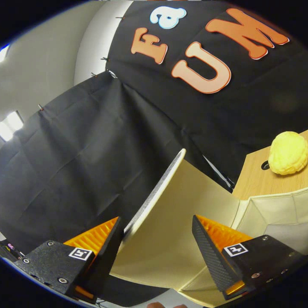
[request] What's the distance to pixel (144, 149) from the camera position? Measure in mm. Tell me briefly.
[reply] The range from the camera to pixel (144, 149) is 856mm.
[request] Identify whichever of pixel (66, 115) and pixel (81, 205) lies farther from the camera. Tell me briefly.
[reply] Of pixel (66, 115) and pixel (81, 205), the one sitting further away is pixel (66, 115).
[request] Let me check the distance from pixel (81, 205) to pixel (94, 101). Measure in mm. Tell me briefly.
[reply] In the real scene, pixel (81, 205) and pixel (94, 101) are separated by 875mm, point to point.
